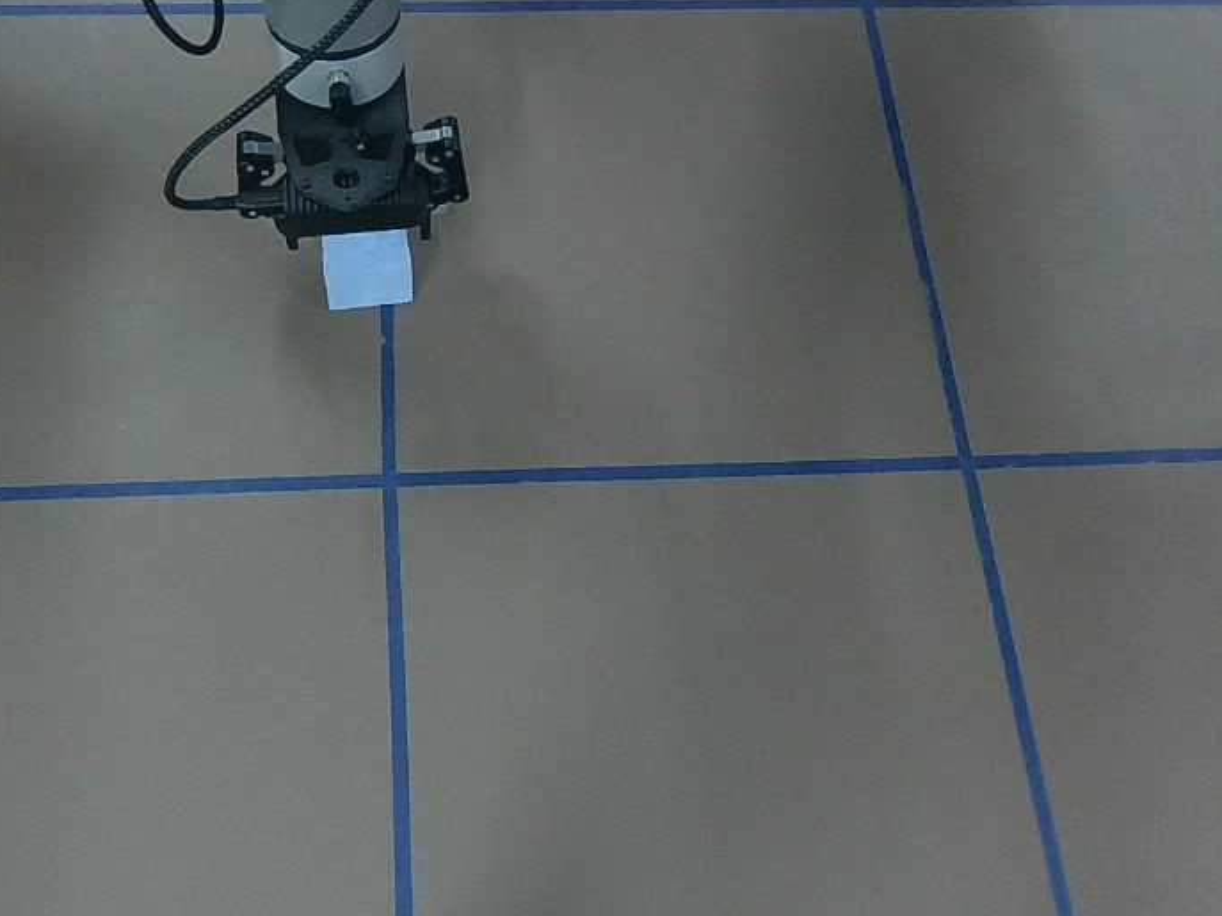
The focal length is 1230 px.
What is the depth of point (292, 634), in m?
0.79
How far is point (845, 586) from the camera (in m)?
0.82
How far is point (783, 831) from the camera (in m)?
0.75
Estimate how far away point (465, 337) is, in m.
0.88
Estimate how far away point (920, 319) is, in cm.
90.3
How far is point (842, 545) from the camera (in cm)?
83.2
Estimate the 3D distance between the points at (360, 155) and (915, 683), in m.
0.49
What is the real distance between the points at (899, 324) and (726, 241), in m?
0.14
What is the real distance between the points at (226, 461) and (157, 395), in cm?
6.8
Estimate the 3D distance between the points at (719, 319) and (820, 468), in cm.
12.8
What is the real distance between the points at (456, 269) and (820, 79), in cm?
34.3
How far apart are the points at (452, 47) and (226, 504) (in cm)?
40.5
